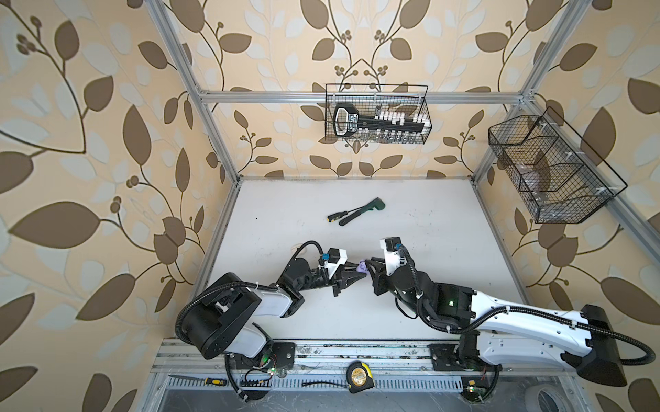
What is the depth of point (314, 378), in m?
0.719
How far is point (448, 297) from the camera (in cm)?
52.8
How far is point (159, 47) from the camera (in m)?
0.775
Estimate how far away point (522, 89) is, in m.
0.913
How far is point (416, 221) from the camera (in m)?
1.068
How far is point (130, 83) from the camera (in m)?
0.669
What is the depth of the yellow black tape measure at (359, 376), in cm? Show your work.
Actual span ~ 7.1 cm
Edge pixels: (346, 378), (372, 373)
Span in the image = sqrt((372 - 346)**2 + (378 - 373)**2) = 26 px
Focal length ~ 250 px
Depth = focal length * actual span / span in the image = 250 * 7.1 / 26 = 68.3 cm
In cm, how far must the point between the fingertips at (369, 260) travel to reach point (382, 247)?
10.2
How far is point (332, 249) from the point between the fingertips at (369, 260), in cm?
12.0
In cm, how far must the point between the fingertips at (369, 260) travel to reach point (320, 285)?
15.1
